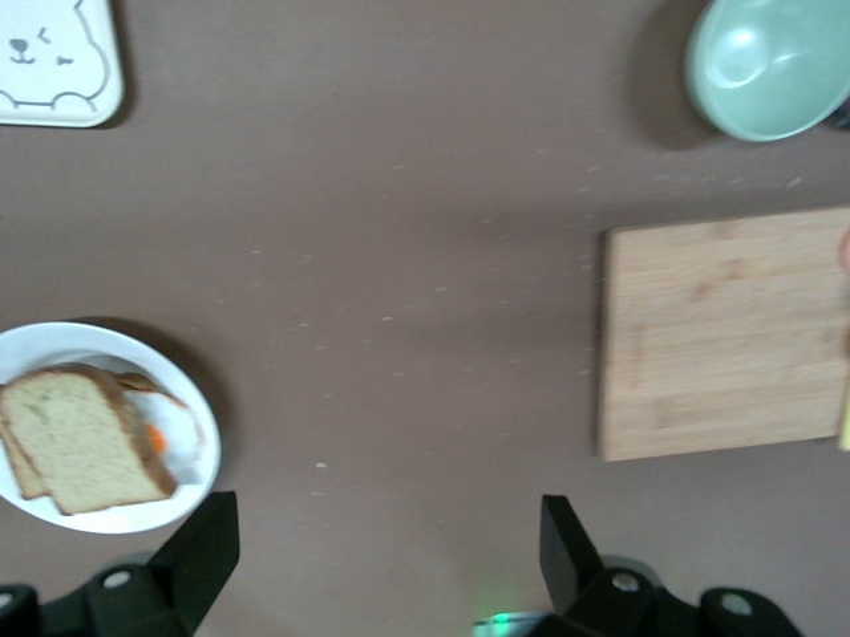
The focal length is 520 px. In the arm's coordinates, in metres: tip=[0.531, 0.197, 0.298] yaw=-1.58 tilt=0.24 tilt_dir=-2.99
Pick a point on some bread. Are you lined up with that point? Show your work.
Bread: at (72, 424)
Going straight down, the gripper lands at: (398, 267)
Error right in the image ~ -0.278 m
Error up in the image ~ -0.117 m
Image right, in the arm's axes = (cos(yaw), sin(yaw)) = (cos(-1.58), sin(-1.58)) = (-0.009, -1.000)
Image up, in the arm's axes = (-sin(yaw), cos(yaw)) = (1.000, -0.009)
Move = error right * image right + error up * image up = -0.278 * (-0.009, -1.000) + (-0.117) * (1.000, -0.009) = (-0.114, 0.279) m
Goal = tip + move = (0.531, 0.197) + (-0.114, 0.279) = (0.417, 0.476) m
Distance to move = sqrt((-0.114)**2 + 0.279**2) = 0.301 m
Lined up (within 0.02 m)? 0.301 >= 0.02, so no
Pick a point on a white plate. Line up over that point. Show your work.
White plate: at (33, 345)
Going straight down, the gripper lands at: (398, 267)
Error right in the image ~ -0.313 m
Error up in the image ~ -0.057 m
Image right, in the arm's axes = (cos(yaw), sin(yaw)) = (cos(-1.58), sin(-1.58)) = (-0.009, -1.000)
Image up, in the arm's axes = (-sin(yaw), cos(yaw)) = (1.000, -0.009)
Move = error right * image right + error up * image up = -0.313 * (-0.009, -1.000) + (-0.057) * (1.000, -0.009) = (-0.054, 0.314) m
Goal = tip + move = (0.531, 0.197) + (-0.054, 0.314) = (0.477, 0.511) m
Distance to move = sqrt((-0.054)**2 + 0.314**2) = 0.319 m
Lined up already (within 0.02 m)? 0.319 >= 0.02, so no
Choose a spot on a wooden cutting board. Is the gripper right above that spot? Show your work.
Wooden cutting board: at (727, 328)
Going straight down, the gripper lands at: (398, 267)
Error right in the image ~ 0.301 m
Error up in the image ~ -0.060 m
Image right, in the arm's axes = (cos(yaw), sin(yaw)) = (cos(-1.58), sin(-1.58)) = (-0.009, -1.000)
Image up, in the arm's axes = (-sin(yaw), cos(yaw)) = (1.000, -0.009)
Move = error right * image right + error up * image up = 0.301 * (-0.009, -1.000) + (-0.060) * (1.000, -0.009) = (-0.063, -0.300) m
Goal = tip + move = (0.531, 0.197) + (-0.063, -0.300) = (0.468, -0.103) m
Distance to move = sqrt((-0.063)**2 + (-0.300)**2) = 0.307 m
Lined up (within 0.02 m)? 0.307 >= 0.02, so no
